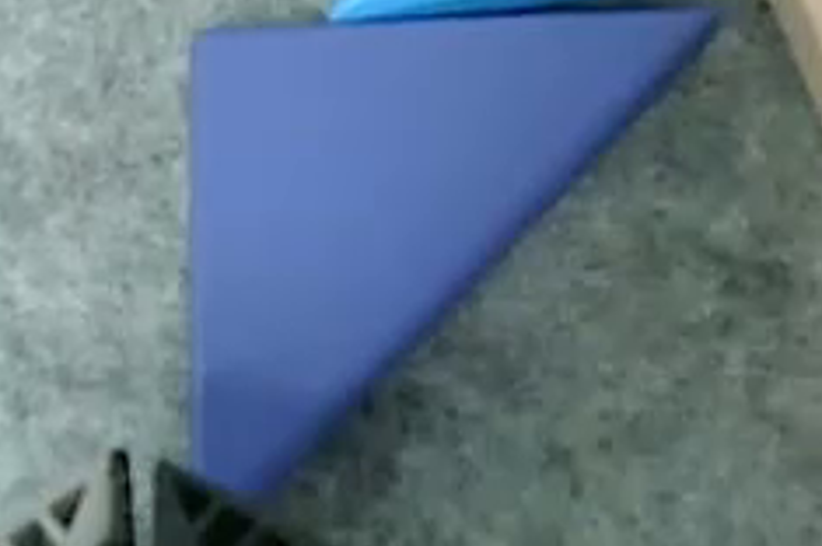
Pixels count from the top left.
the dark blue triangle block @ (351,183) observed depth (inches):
5
